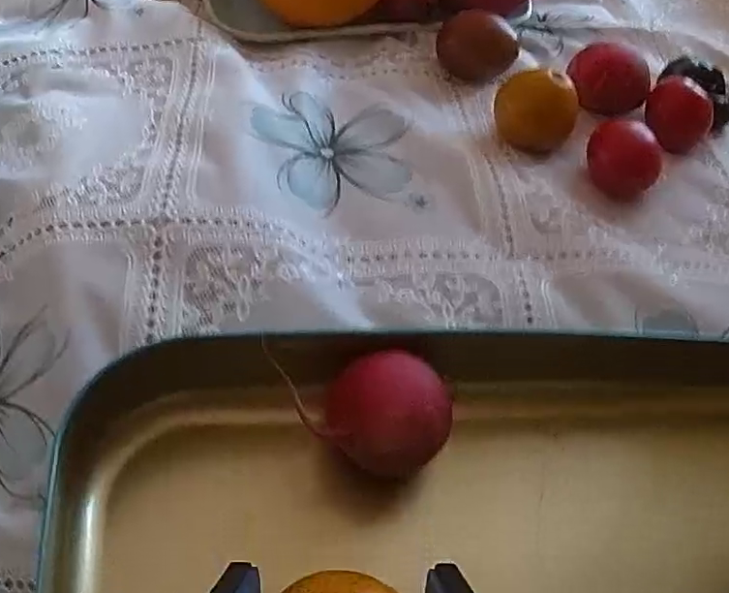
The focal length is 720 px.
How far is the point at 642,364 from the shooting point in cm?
23.4

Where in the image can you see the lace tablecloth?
(51, 188)

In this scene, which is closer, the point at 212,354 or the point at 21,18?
the point at 212,354

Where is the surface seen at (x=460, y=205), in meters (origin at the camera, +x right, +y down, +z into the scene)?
(0.038, -0.037, 0.286)

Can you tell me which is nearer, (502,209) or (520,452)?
(520,452)

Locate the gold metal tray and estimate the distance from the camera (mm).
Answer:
[631, 496], 222 mm

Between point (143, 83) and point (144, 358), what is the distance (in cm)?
16.4

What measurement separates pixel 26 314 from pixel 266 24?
208 millimetres

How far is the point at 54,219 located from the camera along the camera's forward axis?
0.246m

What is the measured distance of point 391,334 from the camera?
0.211 metres

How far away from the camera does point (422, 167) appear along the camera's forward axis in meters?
0.300

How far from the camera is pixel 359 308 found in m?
0.253

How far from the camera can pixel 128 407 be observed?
205mm

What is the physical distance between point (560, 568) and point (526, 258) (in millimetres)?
119

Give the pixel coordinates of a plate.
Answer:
[245,18]

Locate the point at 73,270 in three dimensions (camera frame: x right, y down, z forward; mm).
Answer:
(-99, -11, 234)

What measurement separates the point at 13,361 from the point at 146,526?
0.262ft

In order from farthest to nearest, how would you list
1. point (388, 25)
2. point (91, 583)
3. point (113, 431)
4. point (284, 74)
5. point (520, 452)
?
1. point (388, 25)
2. point (284, 74)
3. point (520, 452)
4. point (113, 431)
5. point (91, 583)

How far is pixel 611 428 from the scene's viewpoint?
0.236 meters

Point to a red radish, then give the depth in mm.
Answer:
(389, 410), 199 mm

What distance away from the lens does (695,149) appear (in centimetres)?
33.1
